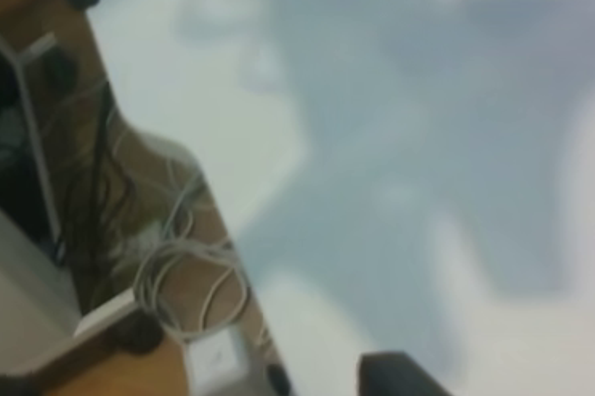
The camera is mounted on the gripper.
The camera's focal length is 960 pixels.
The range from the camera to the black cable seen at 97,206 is 124.7 cm.
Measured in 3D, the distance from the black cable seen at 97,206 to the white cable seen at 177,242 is 15.2 cm.
